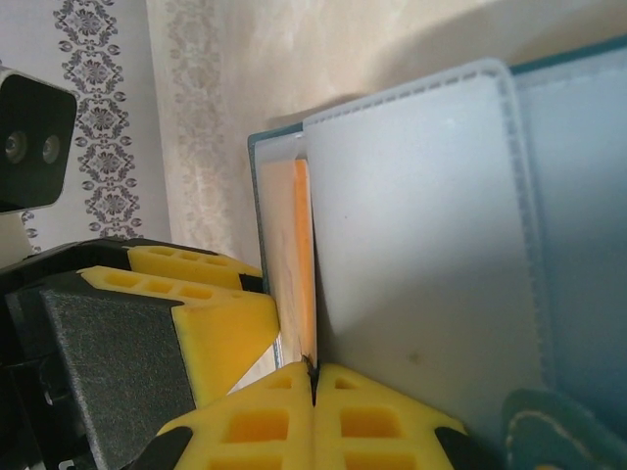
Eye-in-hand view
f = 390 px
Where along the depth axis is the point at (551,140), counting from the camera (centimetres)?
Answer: 5.1 centimetres
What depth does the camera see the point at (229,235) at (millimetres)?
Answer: 228 millimetres
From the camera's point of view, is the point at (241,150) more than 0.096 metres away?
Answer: yes
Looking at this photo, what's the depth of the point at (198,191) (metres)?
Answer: 0.299 metres
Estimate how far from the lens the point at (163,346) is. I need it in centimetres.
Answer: 10.7 centimetres
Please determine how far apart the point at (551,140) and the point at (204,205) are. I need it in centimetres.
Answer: 26.1 centimetres
